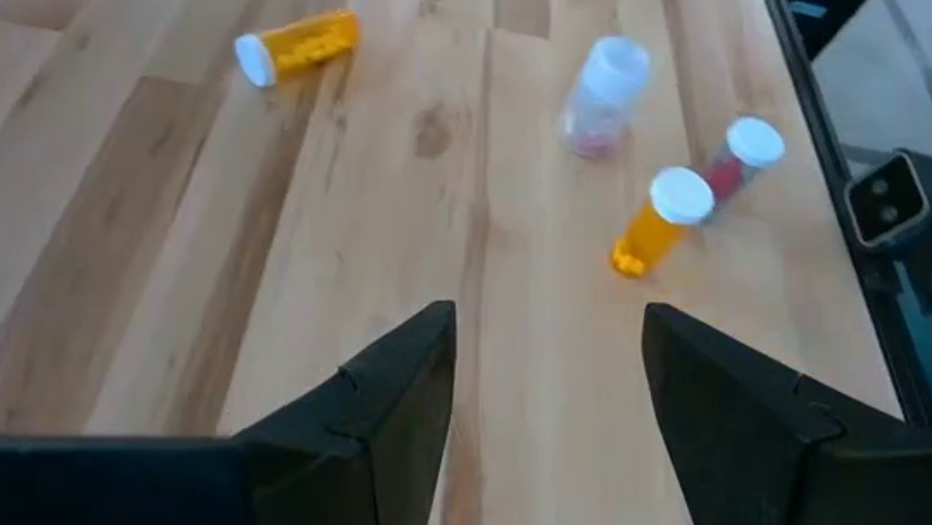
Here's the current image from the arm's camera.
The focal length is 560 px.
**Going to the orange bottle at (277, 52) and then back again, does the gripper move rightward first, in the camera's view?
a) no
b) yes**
a

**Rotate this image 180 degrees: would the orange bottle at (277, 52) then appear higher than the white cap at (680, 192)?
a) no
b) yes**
a

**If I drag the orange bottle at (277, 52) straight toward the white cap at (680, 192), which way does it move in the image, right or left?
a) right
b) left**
a

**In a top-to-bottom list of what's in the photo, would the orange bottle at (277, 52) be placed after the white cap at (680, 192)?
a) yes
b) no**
b

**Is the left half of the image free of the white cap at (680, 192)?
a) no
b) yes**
b

